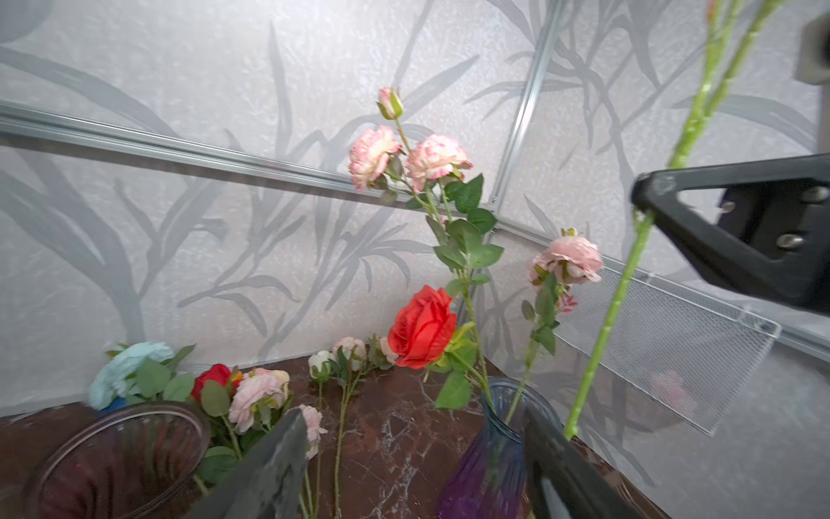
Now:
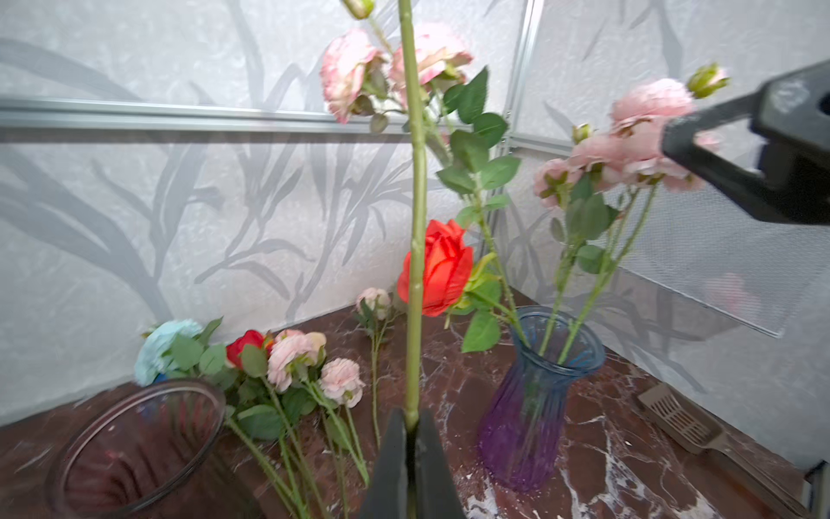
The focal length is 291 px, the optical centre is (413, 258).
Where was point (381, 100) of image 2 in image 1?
[395, 180]
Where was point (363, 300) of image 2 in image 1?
[340, 348]
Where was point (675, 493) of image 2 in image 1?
out of view
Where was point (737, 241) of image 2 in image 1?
[678, 342]
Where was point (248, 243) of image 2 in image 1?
[240, 275]
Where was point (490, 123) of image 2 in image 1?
[482, 216]
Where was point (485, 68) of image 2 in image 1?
[481, 174]
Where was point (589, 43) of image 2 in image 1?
[564, 158]
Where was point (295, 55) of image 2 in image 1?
[321, 124]
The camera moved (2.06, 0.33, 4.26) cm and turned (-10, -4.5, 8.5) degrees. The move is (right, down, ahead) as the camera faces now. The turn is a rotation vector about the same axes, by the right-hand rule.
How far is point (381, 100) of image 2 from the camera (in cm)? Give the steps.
In image 1: (395, 180)
Lens distortion: small, but non-square pixels can throw off triangulation
Estimated depth ≈ 29.9 cm
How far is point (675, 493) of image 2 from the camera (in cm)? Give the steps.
In image 1: out of view, so can't triangulate
Estimated depth ≈ 40.9 cm
